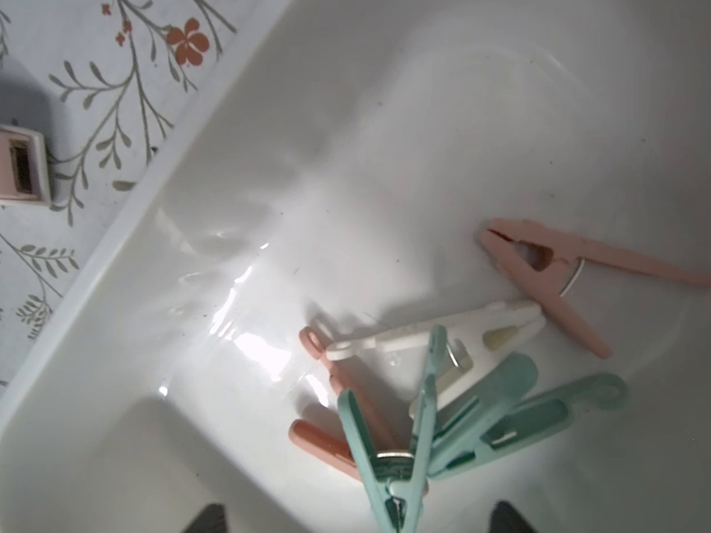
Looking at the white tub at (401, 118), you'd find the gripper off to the left in this shot.
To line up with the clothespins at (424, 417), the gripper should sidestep right.
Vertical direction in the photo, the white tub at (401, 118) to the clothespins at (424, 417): down.
